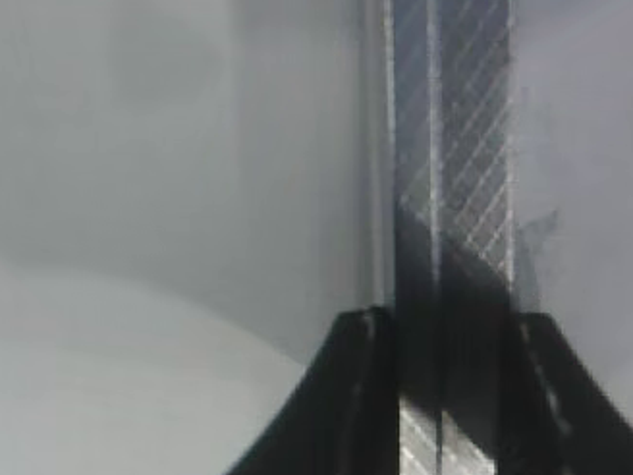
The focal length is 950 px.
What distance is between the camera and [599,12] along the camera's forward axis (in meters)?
0.128

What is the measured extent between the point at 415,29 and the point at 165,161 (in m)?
0.036

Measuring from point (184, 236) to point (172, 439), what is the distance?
0.027 m

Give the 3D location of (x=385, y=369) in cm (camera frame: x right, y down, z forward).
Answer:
(0.8, 1.4, 10.5)

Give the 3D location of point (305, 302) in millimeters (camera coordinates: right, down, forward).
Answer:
(-1, 9, 129)

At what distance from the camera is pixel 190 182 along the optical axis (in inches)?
4.76

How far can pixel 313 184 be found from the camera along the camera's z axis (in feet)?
0.431

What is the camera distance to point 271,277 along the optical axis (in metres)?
0.127

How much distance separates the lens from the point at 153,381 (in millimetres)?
128

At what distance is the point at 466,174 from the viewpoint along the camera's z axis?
12.7 centimetres

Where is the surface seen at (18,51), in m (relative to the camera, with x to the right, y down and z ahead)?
(-0.034, -0.022, 0.114)

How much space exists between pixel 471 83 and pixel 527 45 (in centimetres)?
1.1

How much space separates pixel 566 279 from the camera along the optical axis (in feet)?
0.459

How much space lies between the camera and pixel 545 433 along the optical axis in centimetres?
8.8

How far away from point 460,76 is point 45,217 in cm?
5.5

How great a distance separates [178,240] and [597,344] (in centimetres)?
6.5

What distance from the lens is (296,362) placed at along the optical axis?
0.131m
